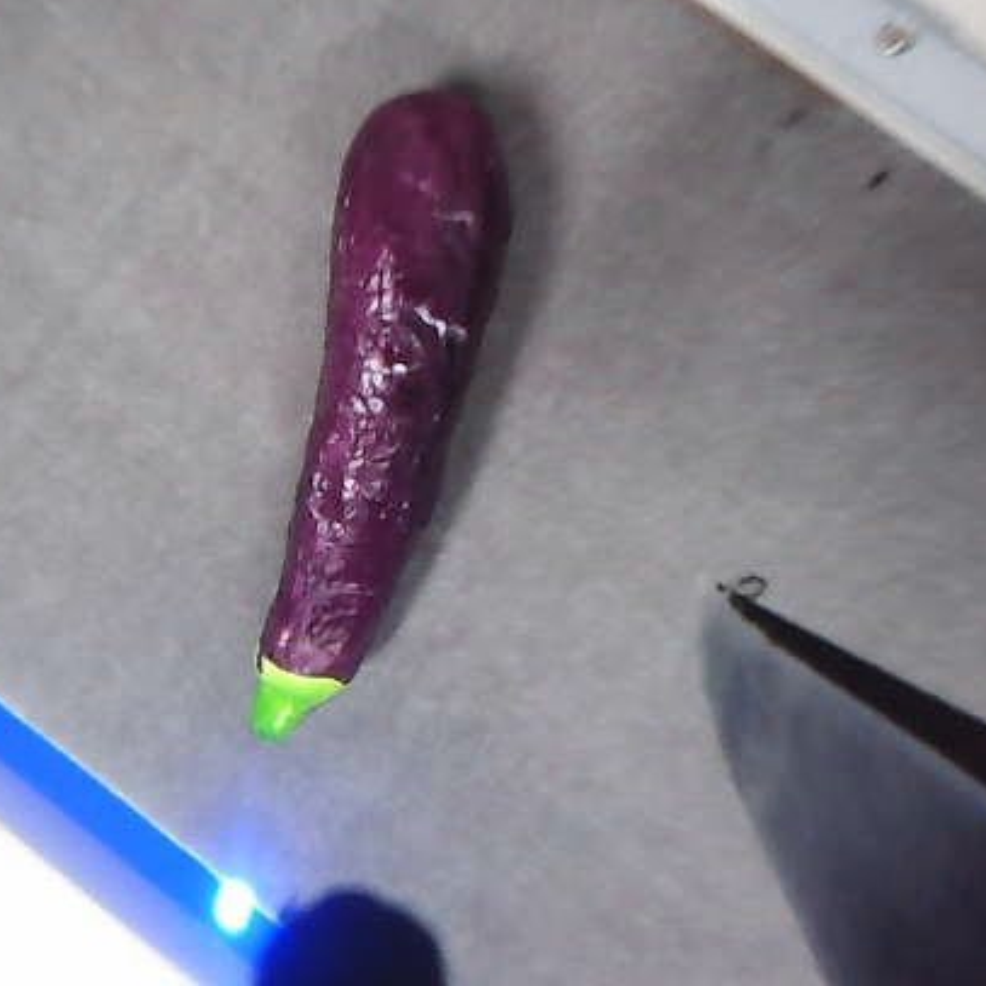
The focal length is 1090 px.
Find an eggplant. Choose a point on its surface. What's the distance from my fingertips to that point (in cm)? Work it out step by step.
Where the fingertips would meet: pixel (333, 610), depth ≈ 13.4 cm
Eggplant: pixel (388, 379), depth ≈ 25.6 cm
Forward = object depth - fingertip depth = 25.6 - 13.4 = 12.2 cm
Right of the fingertips ≈ 1.3 cm
Down from the fingertips ≈ -3.1 cm
Distance = √(forward² + right² + down²) = √(12.2² + 1.3² + (-3.1)²) = 12.7 cm
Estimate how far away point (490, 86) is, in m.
0.28
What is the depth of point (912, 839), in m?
0.09
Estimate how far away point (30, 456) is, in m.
0.31
